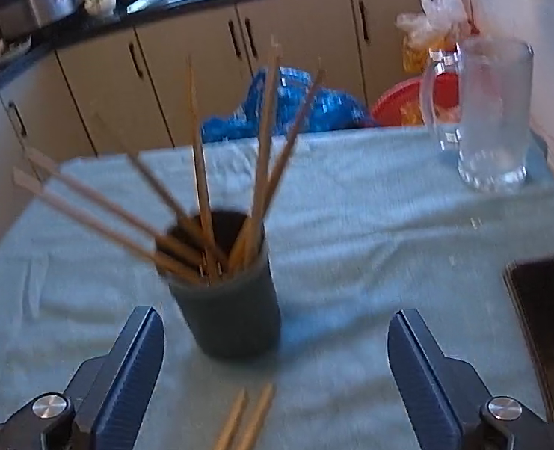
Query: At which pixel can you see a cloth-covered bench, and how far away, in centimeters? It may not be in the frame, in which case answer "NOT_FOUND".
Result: (357,241), 44 cm
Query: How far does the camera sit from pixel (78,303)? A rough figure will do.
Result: approximately 44 cm
